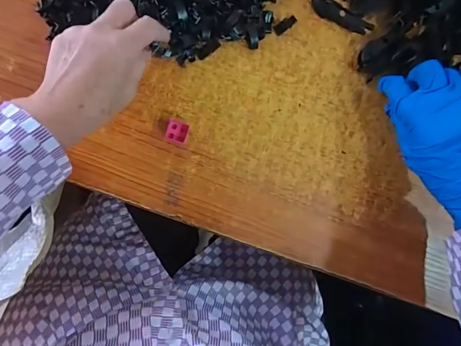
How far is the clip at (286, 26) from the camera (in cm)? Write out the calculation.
Edges: (274, 32), (295, 17)
Real size: about 2.9 cm
Apparent size = sqrt((295 - 274)^2 + (32 - 17)^2) = 26 px
Focal length: about 350 px
Distance from the camera = focal length * real size / apparent size = 350 * 2.9 / 26 = 39.0 cm
